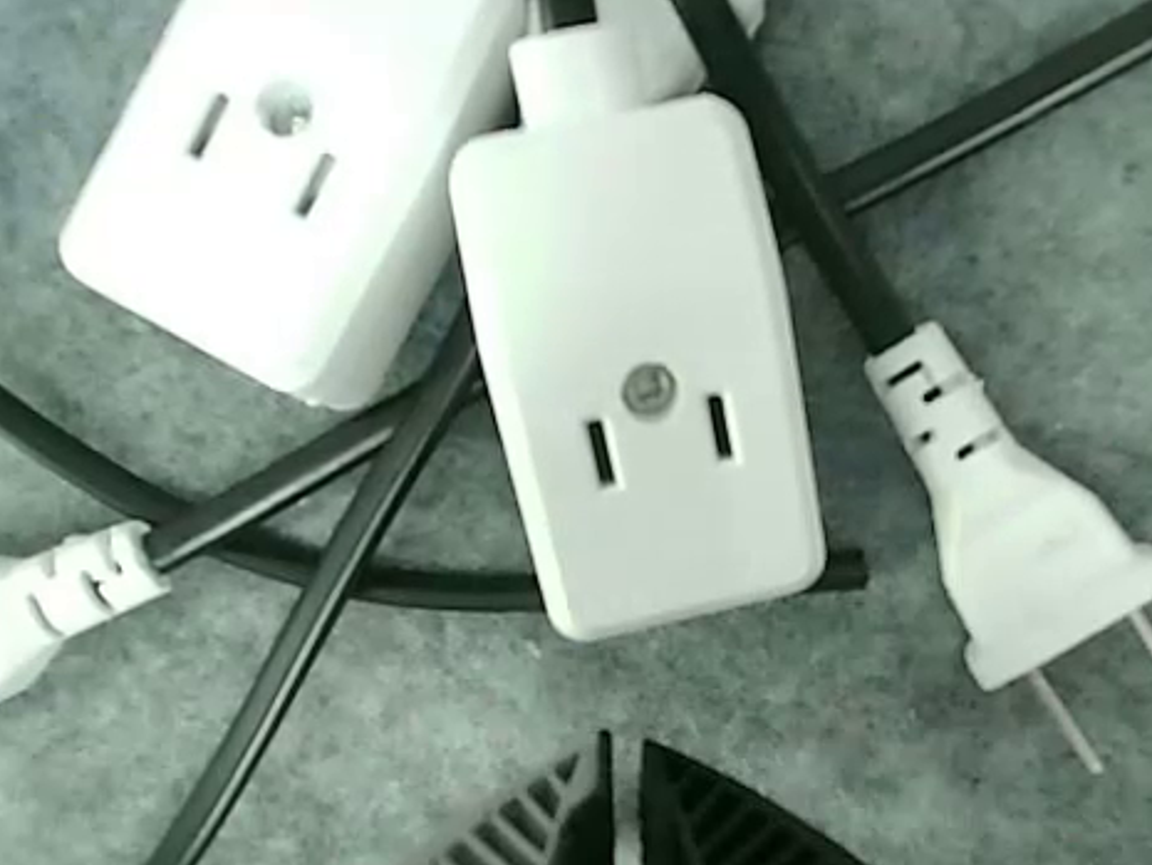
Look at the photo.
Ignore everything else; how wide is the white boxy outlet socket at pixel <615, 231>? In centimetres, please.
2.9 centimetres

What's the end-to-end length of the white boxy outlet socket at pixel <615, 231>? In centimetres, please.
4.8 centimetres

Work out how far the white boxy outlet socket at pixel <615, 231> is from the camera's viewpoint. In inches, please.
4.0 inches

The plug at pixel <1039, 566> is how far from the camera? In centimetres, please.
12.1 centimetres

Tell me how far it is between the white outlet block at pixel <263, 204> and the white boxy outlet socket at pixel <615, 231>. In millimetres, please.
37 millimetres

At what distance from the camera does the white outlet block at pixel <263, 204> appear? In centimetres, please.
11.1 centimetres

